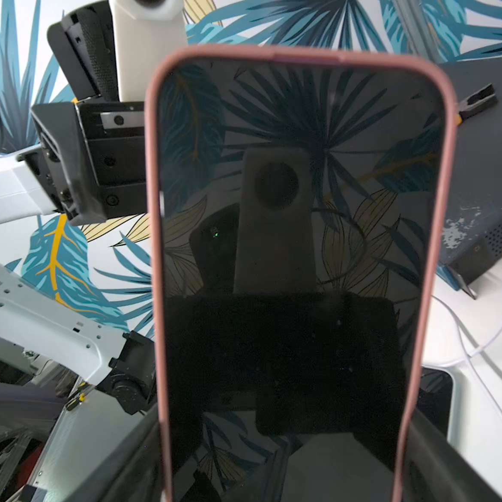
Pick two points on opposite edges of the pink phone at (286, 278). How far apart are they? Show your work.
Real size ≈ 7.4 cm
Edges: (152, 278), (433, 280)
Apparent size = √((433 - 152)² + (280 - 278)²) = 281 px
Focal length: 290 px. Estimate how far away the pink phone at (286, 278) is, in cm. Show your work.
Depth = focal length × real size / apparent size = 290 × 7.4 / 281 = 7.6 cm
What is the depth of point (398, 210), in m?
0.075
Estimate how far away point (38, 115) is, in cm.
14.6
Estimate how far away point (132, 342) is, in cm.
44.7
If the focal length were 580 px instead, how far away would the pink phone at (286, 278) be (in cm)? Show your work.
Depth = focal length × real size / apparent size = 580 × 7.4 / 281 = 15.3 cm
